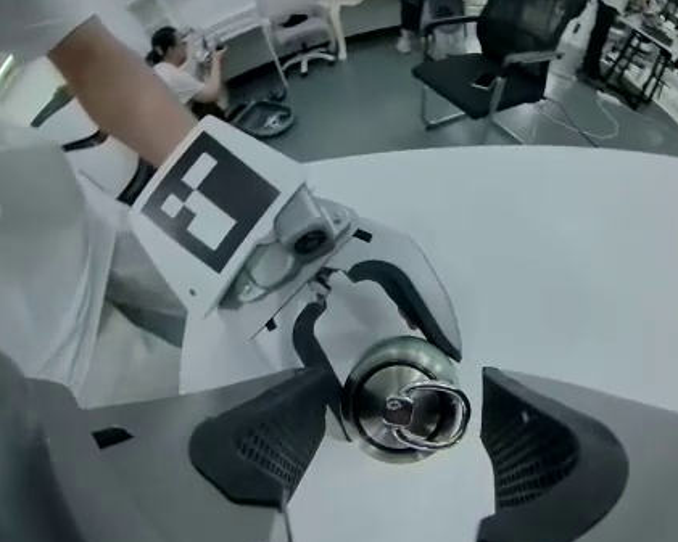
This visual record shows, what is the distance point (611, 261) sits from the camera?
18.3 cm

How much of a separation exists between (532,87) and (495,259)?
1092mm

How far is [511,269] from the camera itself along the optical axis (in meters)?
0.224

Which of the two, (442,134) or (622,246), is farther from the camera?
(442,134)

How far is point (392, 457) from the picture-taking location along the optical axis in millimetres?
95

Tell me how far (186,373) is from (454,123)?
167.0 centimetres

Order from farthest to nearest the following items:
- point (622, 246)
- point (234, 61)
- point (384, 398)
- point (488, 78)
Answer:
point (234, 61) > point (488, 78) > point (622, 246) > point (384, 398)

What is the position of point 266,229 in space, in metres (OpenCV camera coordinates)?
(-0.037, -0.020, 0.122)

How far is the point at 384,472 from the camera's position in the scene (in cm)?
19.7

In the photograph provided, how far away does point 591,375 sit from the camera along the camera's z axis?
0.158 m

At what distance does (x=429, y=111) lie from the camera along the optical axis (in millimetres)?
1302

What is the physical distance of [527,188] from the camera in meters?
0.249

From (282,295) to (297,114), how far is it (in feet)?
6.289

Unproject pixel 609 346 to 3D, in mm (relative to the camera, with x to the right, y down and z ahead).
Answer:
(283, 91, 159)

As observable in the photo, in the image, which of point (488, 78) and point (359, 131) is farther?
point (359, 131)

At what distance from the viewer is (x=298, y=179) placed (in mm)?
121

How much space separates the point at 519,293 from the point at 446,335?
14.4 cm

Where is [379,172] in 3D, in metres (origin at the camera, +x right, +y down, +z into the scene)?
(0.053, -0.138, 0.323)

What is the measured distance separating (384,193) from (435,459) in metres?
0.307

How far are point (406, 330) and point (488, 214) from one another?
172mm

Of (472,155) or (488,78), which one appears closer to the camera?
(472,155)

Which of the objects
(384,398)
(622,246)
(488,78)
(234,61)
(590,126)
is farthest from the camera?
(234,61)

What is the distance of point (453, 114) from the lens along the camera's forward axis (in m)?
1.221
